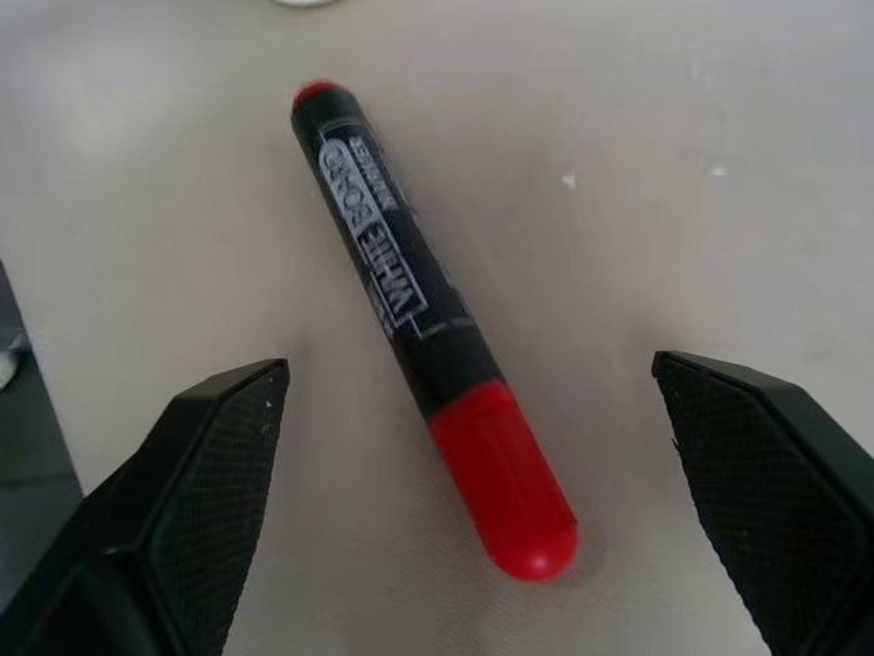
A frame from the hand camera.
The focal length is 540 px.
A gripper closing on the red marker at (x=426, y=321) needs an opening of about 0.02 metres.
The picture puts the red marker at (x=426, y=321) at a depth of 0.11 metres.
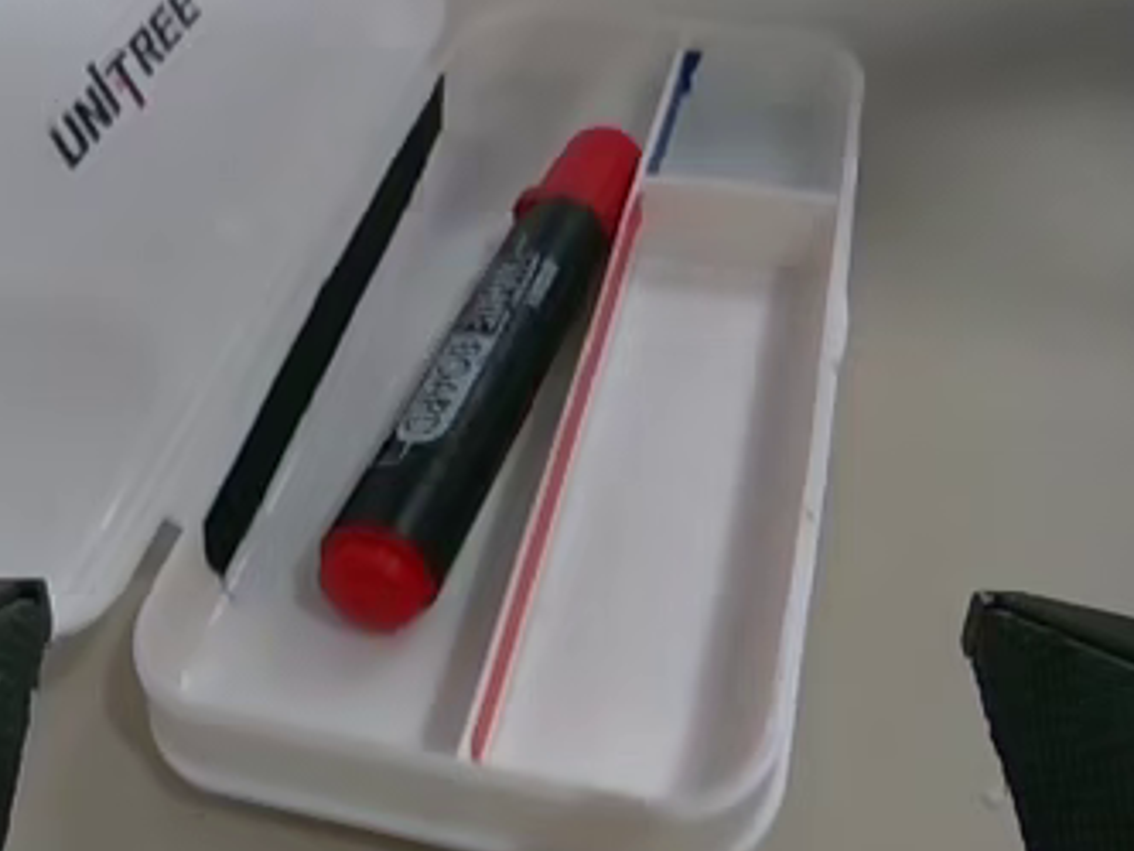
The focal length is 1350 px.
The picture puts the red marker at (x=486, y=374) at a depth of 0.22 metres.
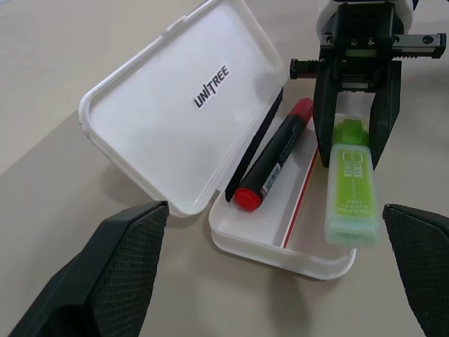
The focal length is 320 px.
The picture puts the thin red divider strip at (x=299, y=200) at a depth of 0.21 metres.
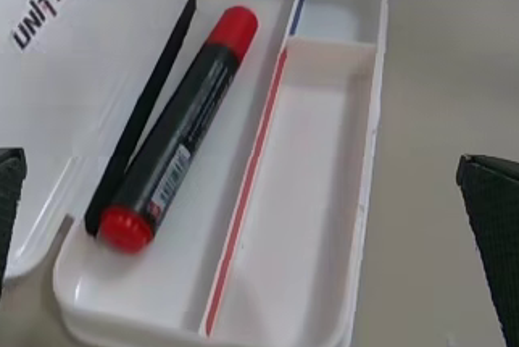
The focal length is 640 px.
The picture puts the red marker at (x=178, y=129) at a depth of 0.22 metres.
